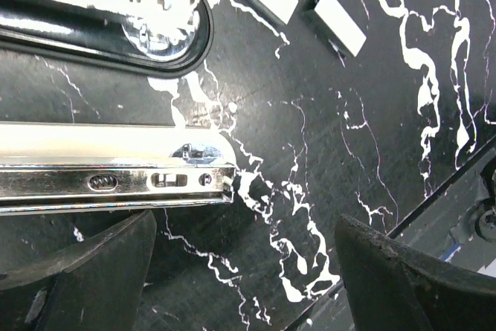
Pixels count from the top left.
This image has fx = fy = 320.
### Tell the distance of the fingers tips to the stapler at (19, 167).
8.8 centimeters

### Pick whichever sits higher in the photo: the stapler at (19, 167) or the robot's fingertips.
the stapler at (19, 167)

